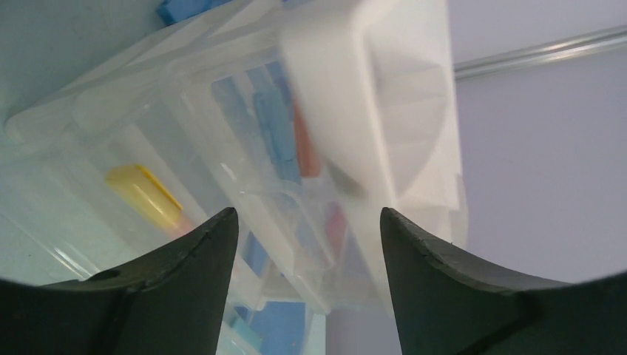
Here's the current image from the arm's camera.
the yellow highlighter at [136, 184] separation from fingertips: 9.6 cm
